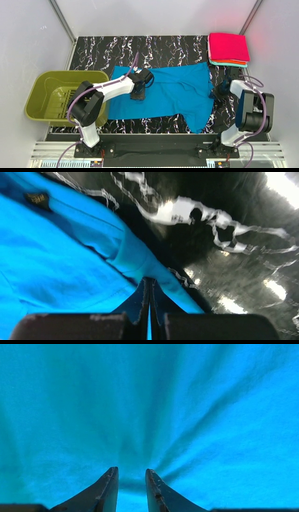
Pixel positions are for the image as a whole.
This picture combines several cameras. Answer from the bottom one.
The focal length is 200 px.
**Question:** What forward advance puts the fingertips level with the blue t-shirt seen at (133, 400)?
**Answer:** 0.026 metres

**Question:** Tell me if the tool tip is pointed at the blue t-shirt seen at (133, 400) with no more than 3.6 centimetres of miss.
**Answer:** Nope

